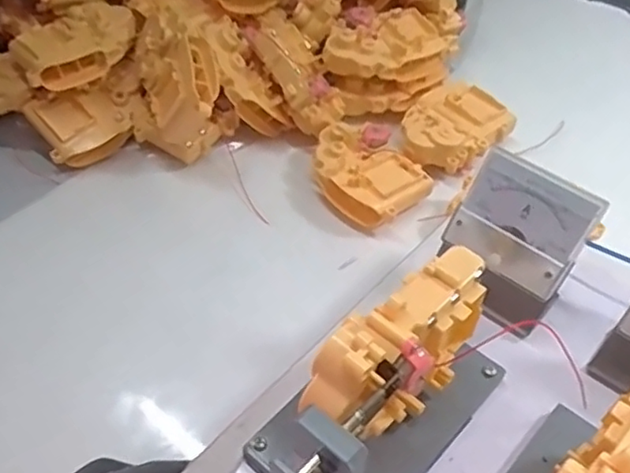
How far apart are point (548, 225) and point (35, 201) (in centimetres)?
37.6

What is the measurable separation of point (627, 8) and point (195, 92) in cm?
48.9

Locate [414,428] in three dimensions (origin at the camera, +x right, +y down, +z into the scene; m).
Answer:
(0.048, 0.092, 0.294)

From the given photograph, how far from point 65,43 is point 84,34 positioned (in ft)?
0.075

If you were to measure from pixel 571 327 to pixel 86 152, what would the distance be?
0.383 meters

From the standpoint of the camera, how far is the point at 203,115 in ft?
1.553

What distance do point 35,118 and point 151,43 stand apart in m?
0.118

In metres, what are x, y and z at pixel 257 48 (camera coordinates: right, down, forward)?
(-0.045, -0.145, 0.505)

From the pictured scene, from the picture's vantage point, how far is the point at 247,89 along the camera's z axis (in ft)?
1.674

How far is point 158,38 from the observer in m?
0.488

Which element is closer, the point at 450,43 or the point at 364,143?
the point at 364,143

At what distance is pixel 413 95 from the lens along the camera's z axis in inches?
21.43

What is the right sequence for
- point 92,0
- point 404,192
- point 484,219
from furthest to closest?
point 92,0, point 404,192, point 484,219

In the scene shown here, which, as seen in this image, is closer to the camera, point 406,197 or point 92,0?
point 406,197

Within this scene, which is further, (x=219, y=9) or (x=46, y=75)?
(x=219, y=9)

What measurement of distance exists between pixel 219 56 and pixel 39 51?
14.1cm

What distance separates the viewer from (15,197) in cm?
49.4

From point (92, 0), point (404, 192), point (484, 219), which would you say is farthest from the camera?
point (92, 0)

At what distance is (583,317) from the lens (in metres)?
0.349

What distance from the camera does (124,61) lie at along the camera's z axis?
0.516m

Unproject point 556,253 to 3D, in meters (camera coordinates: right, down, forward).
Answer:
(0.119, 0.009, 0.314)

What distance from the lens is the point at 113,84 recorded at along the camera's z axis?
20.31 inches

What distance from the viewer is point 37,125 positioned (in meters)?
0.522
